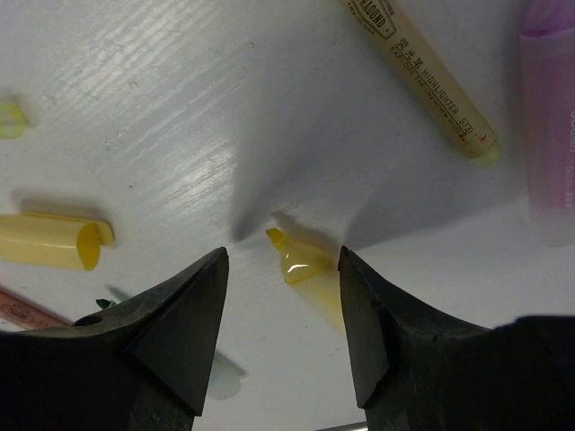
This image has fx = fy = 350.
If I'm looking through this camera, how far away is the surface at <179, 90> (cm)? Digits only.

11.8

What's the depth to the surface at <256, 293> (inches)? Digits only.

7.0

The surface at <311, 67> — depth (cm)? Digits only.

11.0

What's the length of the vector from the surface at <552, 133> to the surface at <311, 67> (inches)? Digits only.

3.1

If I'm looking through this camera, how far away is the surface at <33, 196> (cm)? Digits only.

15.1

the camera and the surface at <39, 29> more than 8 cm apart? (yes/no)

yes

